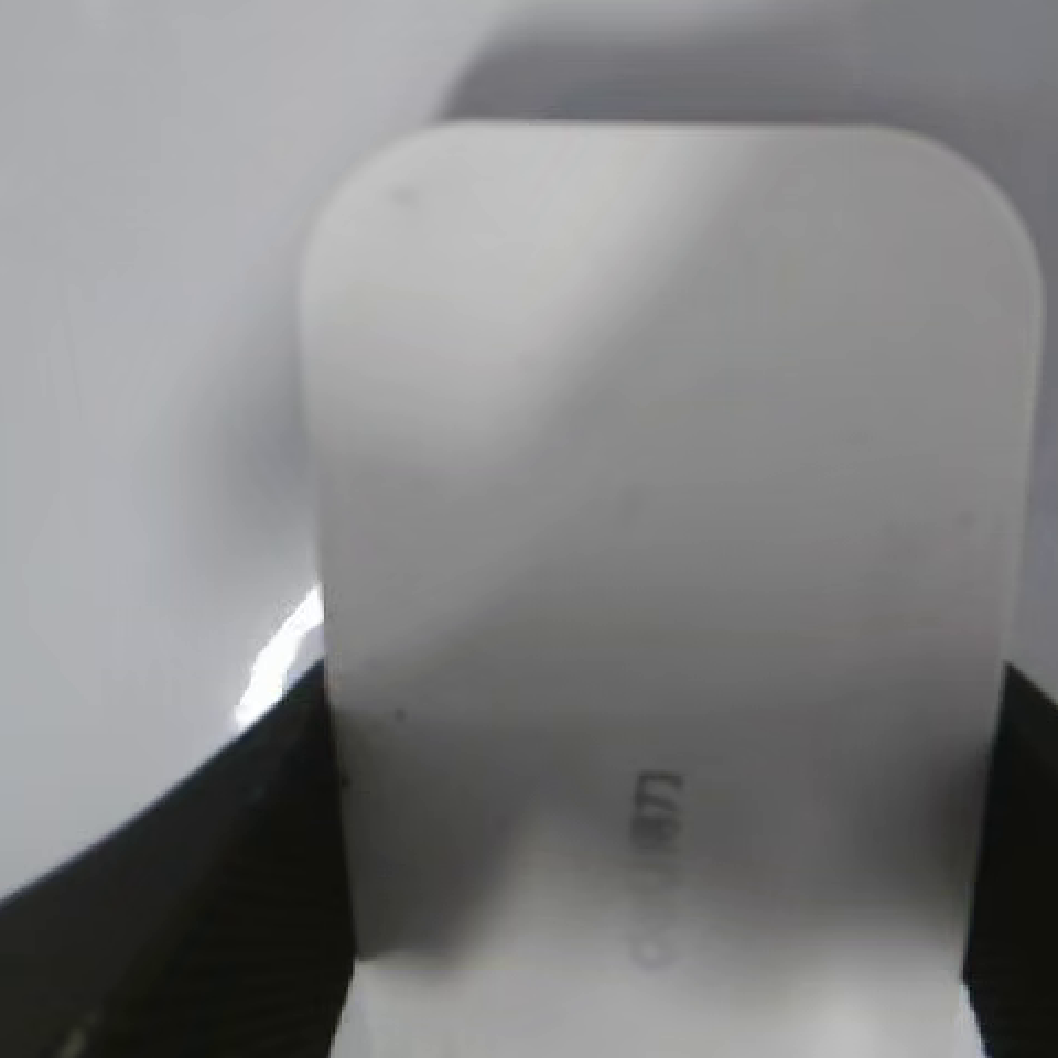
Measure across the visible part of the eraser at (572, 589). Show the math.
Physical size ~ 6.0 cm
Endpoints: (322, 589), (1012, 589)
Size in pixels = 1012 - 322 = 690 px
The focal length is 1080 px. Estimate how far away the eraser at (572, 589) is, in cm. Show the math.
Depth = focal length * physical size / size in pixels = 1080 * 6.0 / 690 = 9.4 cm
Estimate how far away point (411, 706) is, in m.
0.098
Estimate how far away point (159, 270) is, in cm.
14.7
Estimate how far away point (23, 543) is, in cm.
16.3
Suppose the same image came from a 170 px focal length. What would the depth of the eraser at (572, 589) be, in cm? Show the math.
Depth = focal length * physical size / size in pixels = 170 * 6.0 / 690 = 1.5 cm
